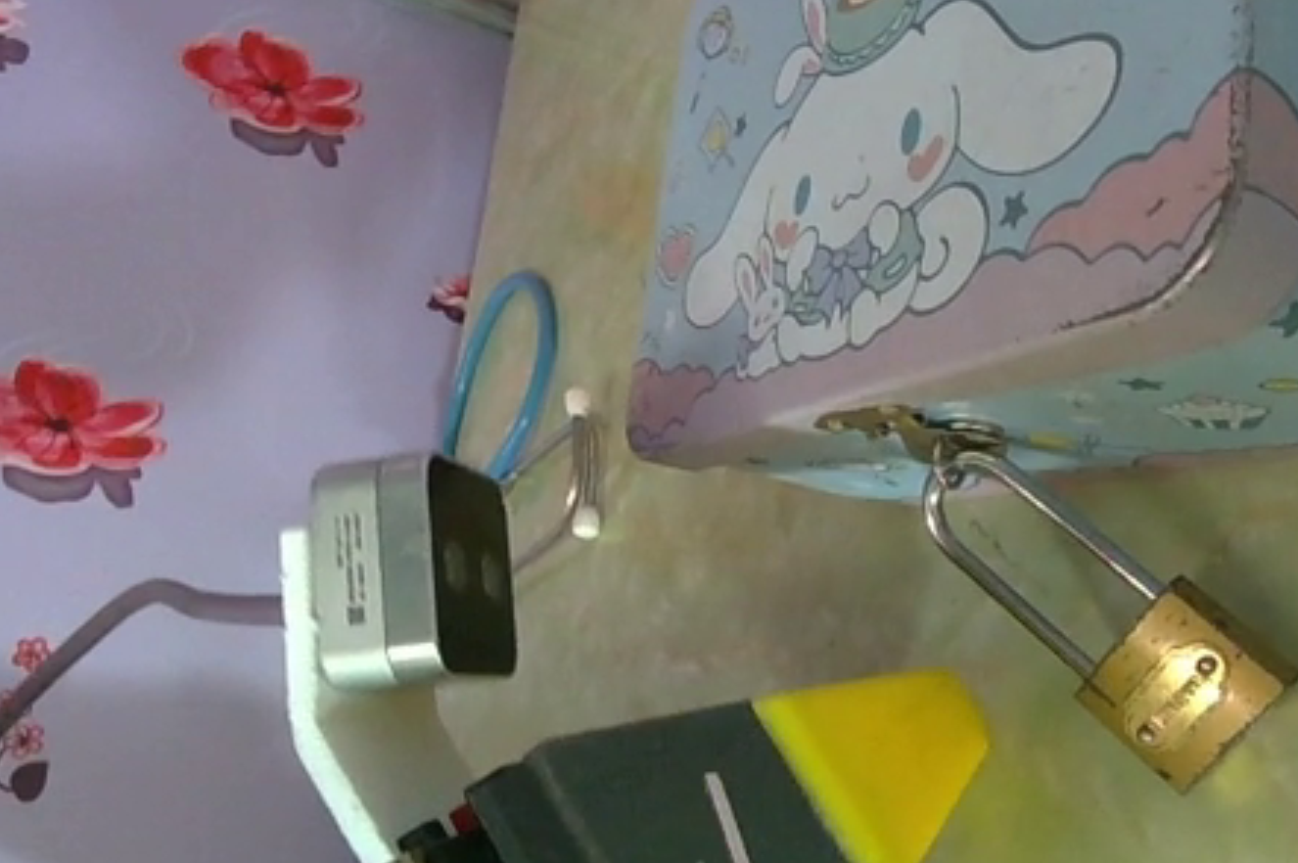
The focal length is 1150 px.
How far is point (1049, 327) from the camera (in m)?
0.154
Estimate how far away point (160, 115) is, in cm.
75.8
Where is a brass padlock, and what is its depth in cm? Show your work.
Pixel: (1187, 679)
Edges: (932, 468), (1242, 733)
Size in the image = √((1242 - 932)² + (733 - 468)²) = 408 px
Actual size ≈ 7.2 cm
Distance = focal length × actual size / size in the image = 1150 × 7.2 / 408 = 20.3 cm
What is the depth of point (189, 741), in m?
0.720
